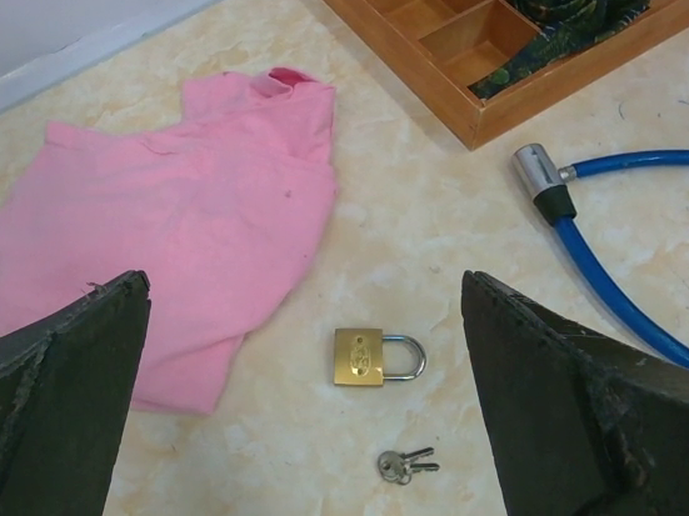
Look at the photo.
required lateral move for the lock:
Right
the lock depth along approach from the jaw tips:
8.3 centimetres
